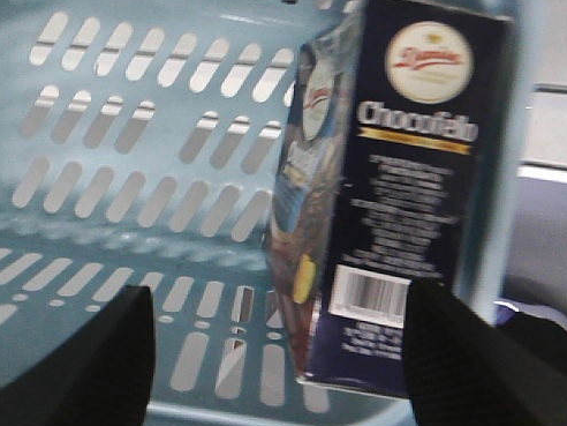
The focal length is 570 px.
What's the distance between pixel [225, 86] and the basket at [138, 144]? 5.7 cm
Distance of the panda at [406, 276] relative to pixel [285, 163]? I can't find the panda in this picture.
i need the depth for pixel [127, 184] 31.2 cm
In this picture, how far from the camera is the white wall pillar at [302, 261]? I can't find the white wall pillar in this picture.
